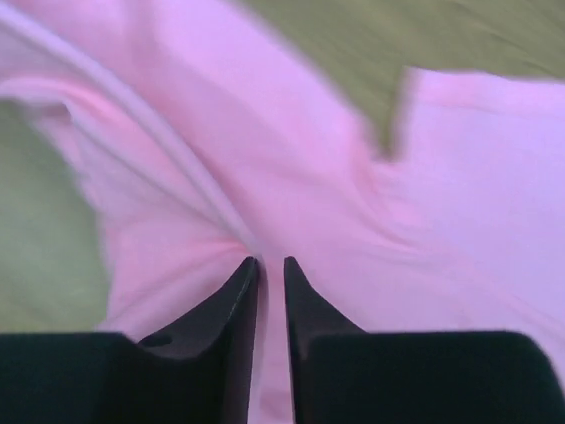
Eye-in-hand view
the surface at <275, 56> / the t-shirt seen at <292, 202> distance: 8.8 cm
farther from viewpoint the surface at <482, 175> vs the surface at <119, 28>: The surface at <482, 175>
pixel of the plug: Not in the image
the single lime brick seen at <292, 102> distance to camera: Not in this picture
